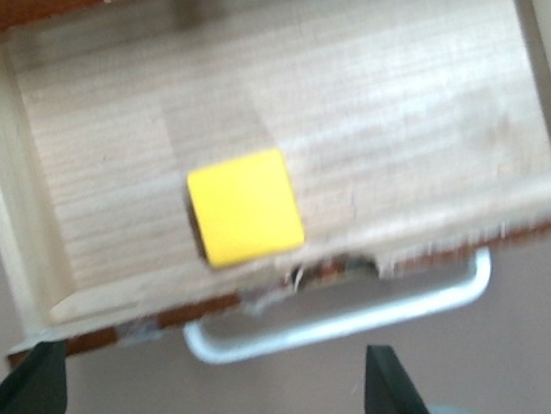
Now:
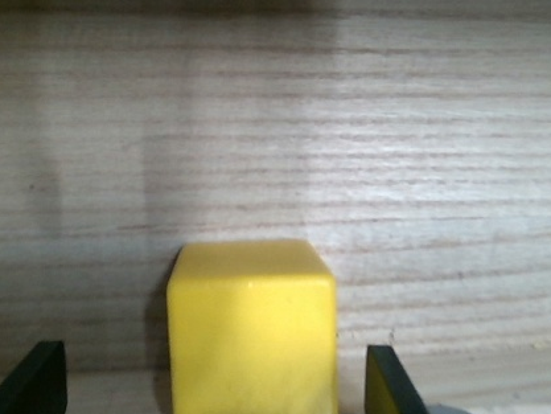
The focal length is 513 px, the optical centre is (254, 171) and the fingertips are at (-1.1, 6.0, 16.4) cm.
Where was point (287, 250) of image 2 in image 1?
[263, 155]
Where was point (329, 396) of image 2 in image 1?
[296, 225]
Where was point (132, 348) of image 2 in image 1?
[187, 246]
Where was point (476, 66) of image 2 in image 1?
[358, 10]
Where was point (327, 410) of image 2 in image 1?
[296, 233]
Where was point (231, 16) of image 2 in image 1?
[197, 24]
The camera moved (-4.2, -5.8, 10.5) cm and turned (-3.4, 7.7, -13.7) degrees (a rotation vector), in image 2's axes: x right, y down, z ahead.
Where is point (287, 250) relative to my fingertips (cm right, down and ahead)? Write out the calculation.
Match in image 1: (263, 155)
Lens distortion: small
Without the rotation = (263, 155) rotated by (3.4, -7.7, 13.7) degrees = (202, 119)
Disparity in y = 119 - 250 = -131 px
Pixels from centre = 119 - 171 = -52 px
Depth = (focal length × move down - pixels from centre × move ahead) / disparity = (513 × (-5.8) - (-52) × 10.5) / (-131) = (-2975.4 - (-546)) / (-131) = -2429.4 / (-131) = 18.5 cm
Right of the camera = (x - centre x) × depth / focal length = (287 - 254) × 18.5 / 513 = 1.2 cm
Down from the camera = (y - centre y) × depth / focal length = (250 - 171) × 18.5 / 513 = 2.8 cm
From the fingertips = (right, down, depth) - fingertips = (1.2, 2.8, 18.5) - (-1.1, 6.0, 16.4) = (2.3, -3.2, 2.1) cm
Between the fingers? no
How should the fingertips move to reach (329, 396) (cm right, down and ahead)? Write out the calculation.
Match in image 1: (296, 225)
Lens distortion: small
Without the rotation = (296, 225) rotated by (3.4, -7.7, 13.7) degrees = (217, 195)
Disparity in y = 195 - 396 = -201 px
Pixels from centre = 195 - 171 = 24 px
Depth = (focal length × move down - pixels from centre × move ahead) / disparity = (513 × (-5.8) - 24 × 10.5) / (-201) = (-2975.4 - 252) / (-201) = -3227.4 / (-201) = 16.1 cm
Right of the camera = (x - centre x) × depth / focal length = (329 - 254) × 16.1 / 513 = 2.4 cm
Down from the camera = (y - centre y) × depth / focal length = (396 - 171) × 16.1 / 513 = 7.1 cm
From the fingertips = (right, down, depth) - fingertips = (2.4, 7.1, 16.1) - (-1.1, 6.0, 16.4) = (3.5, 1.1, -0.3) cm
Between the fingers? maybe
